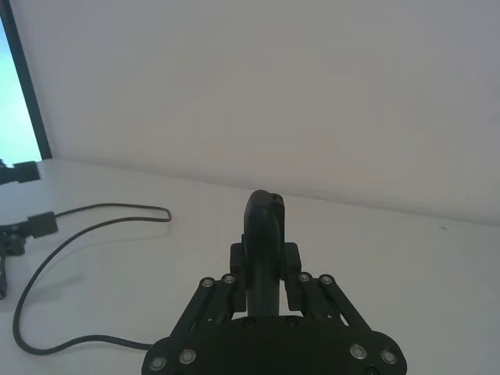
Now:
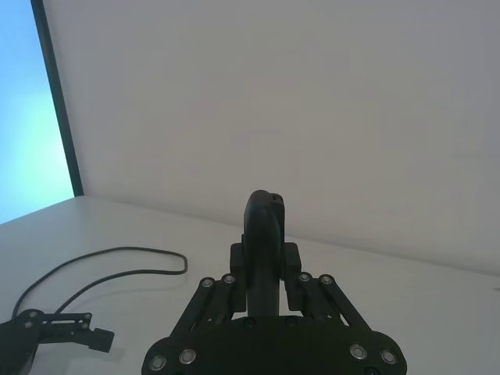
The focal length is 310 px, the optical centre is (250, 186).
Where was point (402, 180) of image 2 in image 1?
[368, 136]
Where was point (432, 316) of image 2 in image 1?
[390, 252]
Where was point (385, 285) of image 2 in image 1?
[351, 230]
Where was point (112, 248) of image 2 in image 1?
[89, 206]
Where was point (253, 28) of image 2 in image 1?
out of view
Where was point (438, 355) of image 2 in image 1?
[394, 281]
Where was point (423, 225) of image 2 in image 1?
[385, 178]
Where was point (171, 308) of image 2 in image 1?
[156, 255]
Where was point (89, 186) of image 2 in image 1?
[59, 149]
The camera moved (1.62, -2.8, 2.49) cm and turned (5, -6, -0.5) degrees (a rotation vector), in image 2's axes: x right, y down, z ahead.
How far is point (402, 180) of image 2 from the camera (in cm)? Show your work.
In image 1: (368, 136)
Lens distortion: small
Without the rotation = (368, 136) rotated by (-5, 6, 0.5) degrees = (406, 163)
Parallax in y = 163 - 180 = -17 px
Pixels from centre = 163 - 186 = -23 px
Depth = (focal length × move down - pixels from centre × move ahead) / parallax = (310 × (-2.8) - (-23) × 2.49) / (-17) = (-868 - (-57.27)) / (-17) = -810.73 / (-17) = 47.7 cm
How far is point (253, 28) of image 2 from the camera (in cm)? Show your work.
In image 1: out of view, so can't triangulate
Depth ≈ 49.0 cm
